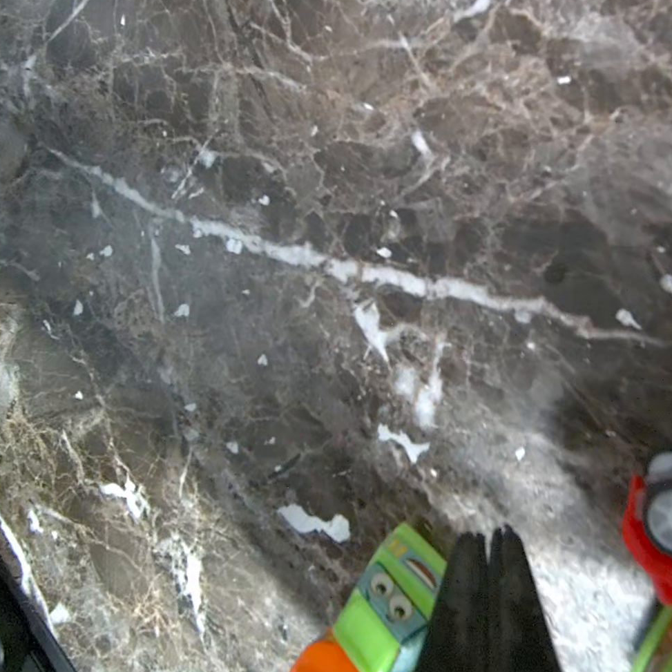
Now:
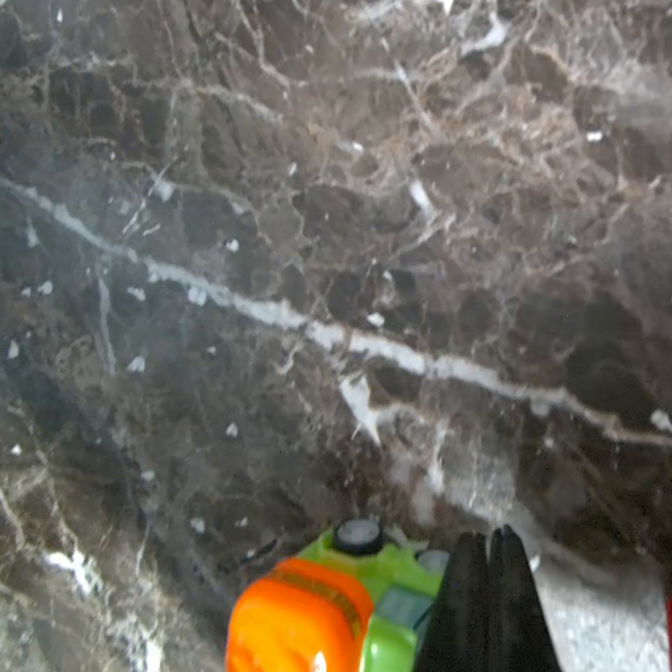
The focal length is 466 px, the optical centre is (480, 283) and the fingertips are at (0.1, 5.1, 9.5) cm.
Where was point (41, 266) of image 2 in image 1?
[103, 233]
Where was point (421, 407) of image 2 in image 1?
[423, 325]
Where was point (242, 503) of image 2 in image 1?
[271, 424]
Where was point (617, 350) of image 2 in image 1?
[587, 260]
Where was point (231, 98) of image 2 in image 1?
[264, 75]
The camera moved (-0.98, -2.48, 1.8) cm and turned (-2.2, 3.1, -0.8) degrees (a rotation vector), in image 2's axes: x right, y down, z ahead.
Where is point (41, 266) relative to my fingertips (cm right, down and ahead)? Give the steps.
Same point in image 1: (103, 233)
Lens distortion: small
Corrected for the turn = (103, 233) rotated by (2.2, -3.1, 0.8) degrees = (58, 206)
Disparity in y = 206 - 266 = -60 px
Pixels from centre = 206 - 283 = -77 px
Depth = (focal length * move down - pixels from centre * move ahead) / disparity = (466 * (-2.48) - (-77) * 1.8) / (-60) = (-1155.68 - (-138.6)) / (-60) = -1017.08 / (-60) = 17.0 cm
Right of the camera = (x - centre x) * depth / focal length = (41 - 480) * 17.0 / 466 = -16.0 cm
Down from the camera = (y - centre y) * depth / focal length = (266 - 283) * 17.0 / 466 = -0.6 cm
Offset = (right, down, depth) - fingertips = (-16.0, -0.6, 17.0) - (0.1, 5.1, 9.5) = (-16.1, -5.7, 7.5) cm
If I closed now, would that point be between the fingertips? no
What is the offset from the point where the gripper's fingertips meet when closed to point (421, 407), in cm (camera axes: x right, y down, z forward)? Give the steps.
Same point in image 1: (423, 325)
Lens distortion: small
Corrected for the turn = (423, 325) rotated by (2.2, -3.1, 0.8) degrees = (397, 306)
Disparity in y = 306 - 407 = -101 px
Pixels from centre = 306 - 283 = 23 px
Depth = (focal length * move down - pixels from centre * move ahead) / disparity = (466 * (-2.48) - 23 * 1.8) / (-101) = (-1155.68 - 41.4) / (-101) = -1197.08 / (-101) = 11.9 cm
Right of the camera: about -1.5 cm
Down from the camera: about 3.0 cm
Offset = (right, down, depth) - fingertips = (-1.5, 3.0, 11.9) - (0.1, 5.1, 9.5) = (-1.6, -2.1, 2.4) cm
If I closed now, would that point be between the fingertips? no
